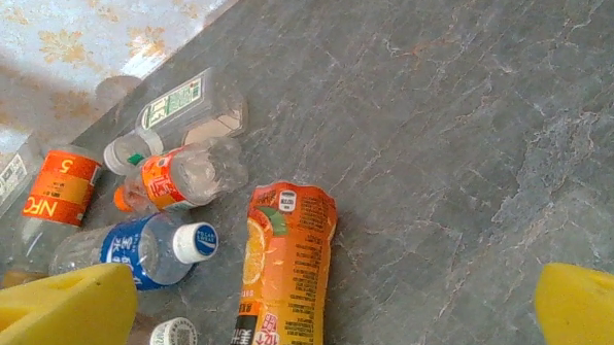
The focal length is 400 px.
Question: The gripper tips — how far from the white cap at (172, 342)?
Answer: 24.8 cm

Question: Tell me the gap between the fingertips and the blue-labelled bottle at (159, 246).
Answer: 27.4 cm

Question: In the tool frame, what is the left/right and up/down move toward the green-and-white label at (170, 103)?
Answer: 16.0 cm left, then 7.5 cm down

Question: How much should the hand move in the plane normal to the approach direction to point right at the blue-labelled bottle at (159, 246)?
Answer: 14.1 cm left, then 15.2 cm down

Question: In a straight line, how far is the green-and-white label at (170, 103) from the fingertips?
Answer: 34.4 cm

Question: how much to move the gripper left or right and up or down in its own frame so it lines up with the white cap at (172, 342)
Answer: 11.4 cm left, then 18.5 cm down

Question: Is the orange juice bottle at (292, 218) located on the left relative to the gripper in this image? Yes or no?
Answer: yes

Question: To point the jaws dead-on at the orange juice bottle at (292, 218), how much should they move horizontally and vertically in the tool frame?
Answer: 2.8 cm left, then 9.6 cm down

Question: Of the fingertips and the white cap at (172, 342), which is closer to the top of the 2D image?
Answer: the fingertips

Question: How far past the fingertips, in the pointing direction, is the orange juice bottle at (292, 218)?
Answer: 14.5 cm

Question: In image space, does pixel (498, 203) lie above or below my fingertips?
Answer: above

